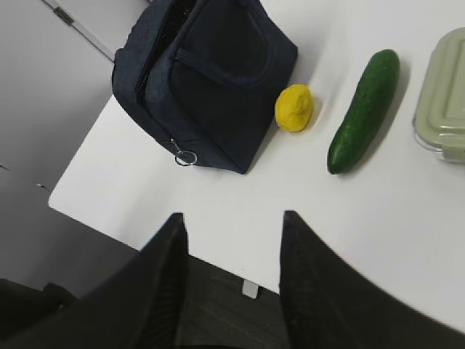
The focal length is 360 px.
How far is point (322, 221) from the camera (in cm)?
40.0
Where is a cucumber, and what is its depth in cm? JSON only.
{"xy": [375, 91], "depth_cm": 40.2}
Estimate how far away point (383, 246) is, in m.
0.351
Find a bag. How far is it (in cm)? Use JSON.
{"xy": [204, 67], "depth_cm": 40.3}
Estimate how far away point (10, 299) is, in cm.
47.9
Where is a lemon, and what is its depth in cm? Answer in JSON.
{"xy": [294, 103], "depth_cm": 46.1}
